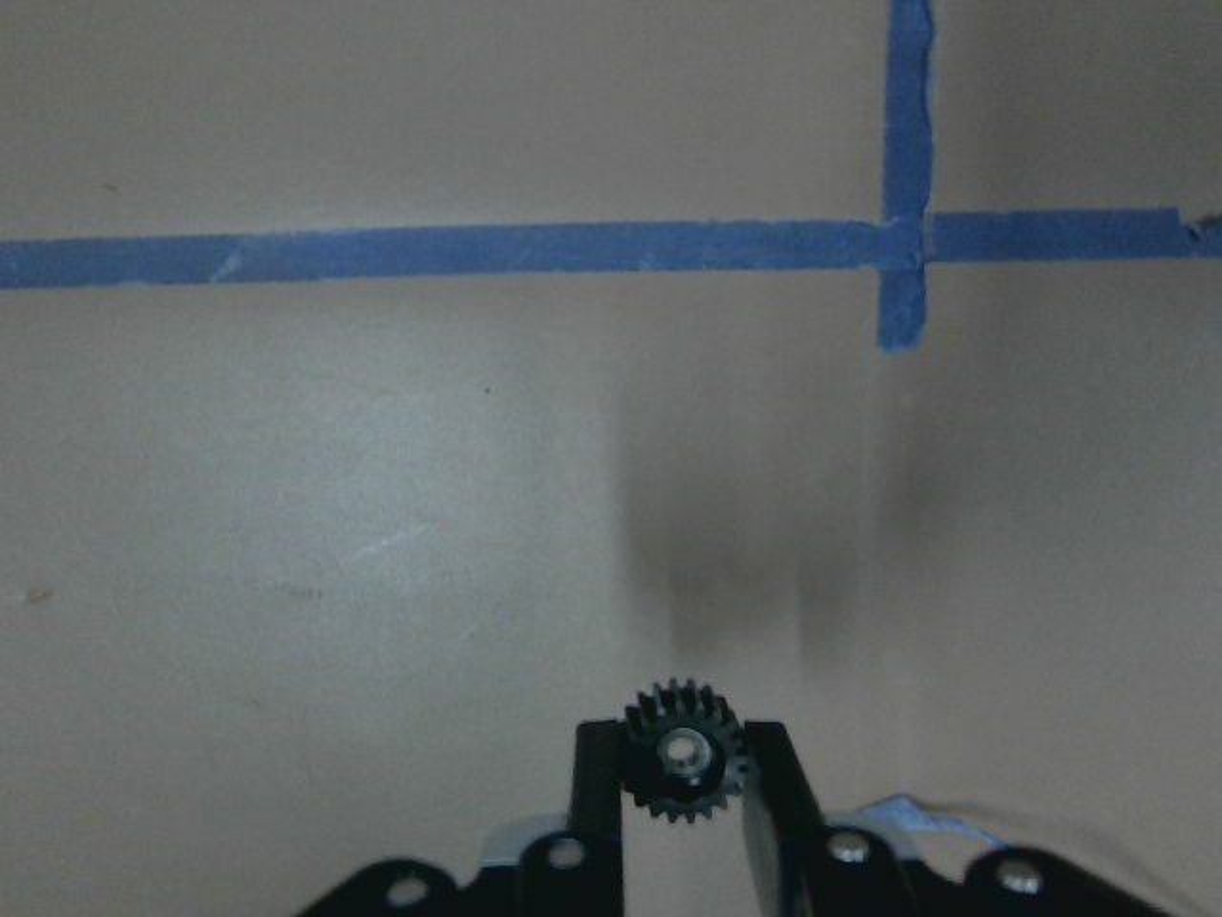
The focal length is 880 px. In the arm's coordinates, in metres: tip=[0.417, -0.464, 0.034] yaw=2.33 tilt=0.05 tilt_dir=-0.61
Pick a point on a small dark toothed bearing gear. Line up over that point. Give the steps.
Small dark toothed bearing gear: pixel (684, 759)
Spot straight below the gripper: (682, 784)
Error right in the picture ≈ 0.000 m
Error up in the picture ≈ 0.010 m
Picture right, in the arm's axes = (cos(yaw), sin(yaw)) = (cos(2.33), sin(2.33)) = (-0.688, 0.725)
Picture up, in the arm's axes = (-sin(yaw), cos(yaw)) = (-0.725, -0.688)
Move = error right × picture right + error up × picture up = 0.000 × (-0.688, 0.725) + 0.010 × (-0.725, -0.688) = (-0.007, -0.007) m
Target = tip + move = (0.417, -0.464) + (-0.007, -0.007) = (0.410, -0.471) m
Length of the move = √((-0.007)² + (-0.007)²) = 0.010 m
Lined up to begin with (within 0.02 m)? 0.010 < 0.02, so yes
